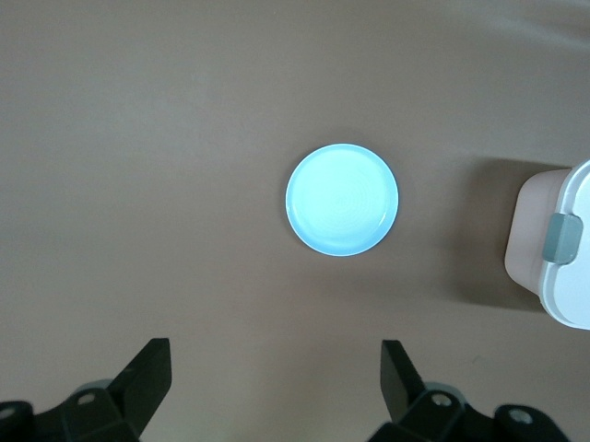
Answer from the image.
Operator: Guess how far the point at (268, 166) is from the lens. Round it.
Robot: I'd say 0.60 m.
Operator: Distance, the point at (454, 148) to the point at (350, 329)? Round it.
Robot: About 0.36 m, straight-line.
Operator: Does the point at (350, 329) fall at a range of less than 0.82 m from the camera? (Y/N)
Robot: Y
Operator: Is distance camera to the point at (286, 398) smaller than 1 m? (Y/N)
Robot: Y
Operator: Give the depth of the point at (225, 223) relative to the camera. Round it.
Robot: Around 0.61 m.
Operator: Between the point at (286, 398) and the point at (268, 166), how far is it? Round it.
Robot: My estimate is 0.42 m.
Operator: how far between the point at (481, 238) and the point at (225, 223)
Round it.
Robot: Around 0.44 m.
